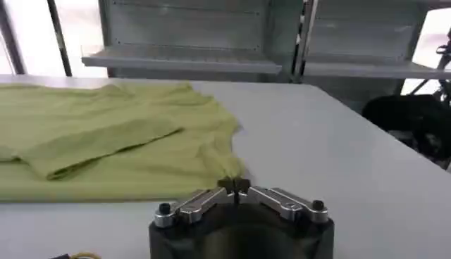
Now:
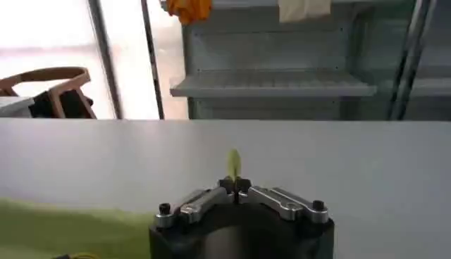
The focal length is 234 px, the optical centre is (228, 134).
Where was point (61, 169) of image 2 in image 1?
out of view
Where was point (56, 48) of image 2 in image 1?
out of view
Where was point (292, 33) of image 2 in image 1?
[213, 12]
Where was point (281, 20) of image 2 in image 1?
out of view
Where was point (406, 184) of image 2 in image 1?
[251, 118]
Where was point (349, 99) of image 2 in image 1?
[264, 79]
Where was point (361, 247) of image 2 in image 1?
[193, 151]
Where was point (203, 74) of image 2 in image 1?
[123, 47]
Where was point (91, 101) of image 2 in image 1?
out of view
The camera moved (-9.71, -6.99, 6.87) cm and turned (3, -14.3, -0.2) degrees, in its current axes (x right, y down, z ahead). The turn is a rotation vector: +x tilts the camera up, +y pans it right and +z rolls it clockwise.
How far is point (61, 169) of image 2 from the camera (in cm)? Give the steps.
Match in image 1: out of view, so can't triangulate
Estimated depth ≈ 36.7 cm
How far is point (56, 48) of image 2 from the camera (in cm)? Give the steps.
Match in image 1: out of view, so can't triangulate
Estimated depth ≈ 177.1 cm
